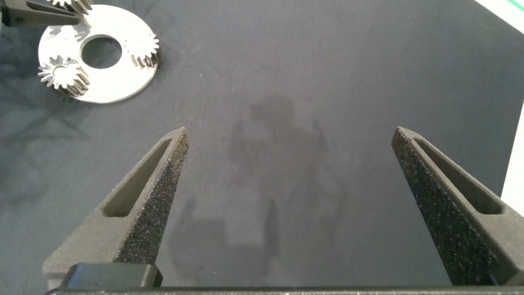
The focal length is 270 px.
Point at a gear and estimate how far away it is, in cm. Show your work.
Pixel: (62, 73)
Edge pixels: (44, 65), (87, 86)
Size in the image = sqrt((87 - 44)^2 + (86 - 65)^2) = 48 px
Real size ≈ 5.4 cm
Distance from the camera = focal length * real size / size in the image = 270 * 5.4 / 48 = 30.4 cm
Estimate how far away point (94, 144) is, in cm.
31.7
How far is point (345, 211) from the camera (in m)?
0.362
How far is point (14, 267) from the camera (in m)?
0.274
